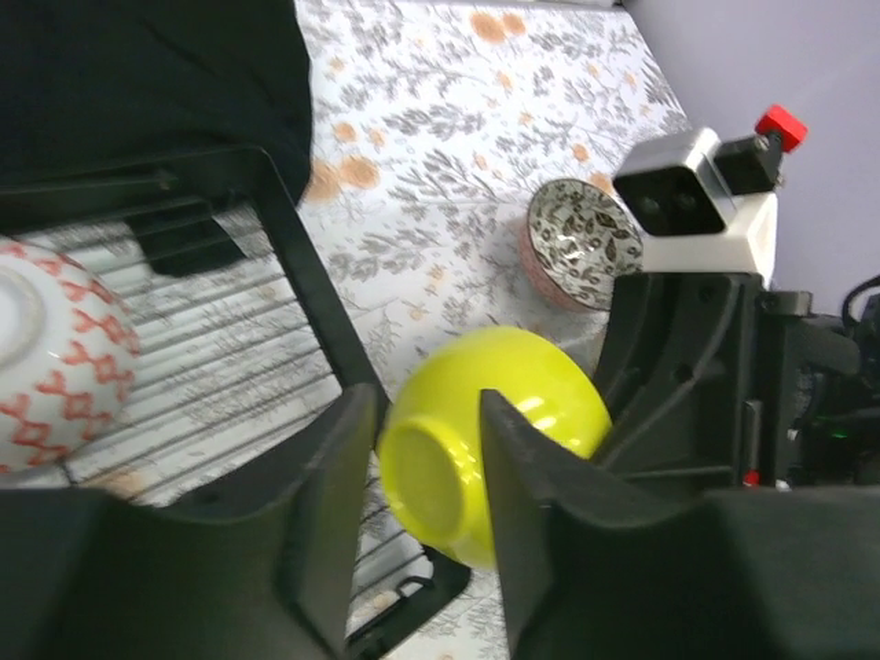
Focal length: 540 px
If the hand keeps moving straight where it points, how far until the fingertips are level with the red-patterned bowl near (55, 358), in m? Number only.
0.060
Identify whether the red-patterned bowl near (55, 358) is left or right of the gripper in the image.
left
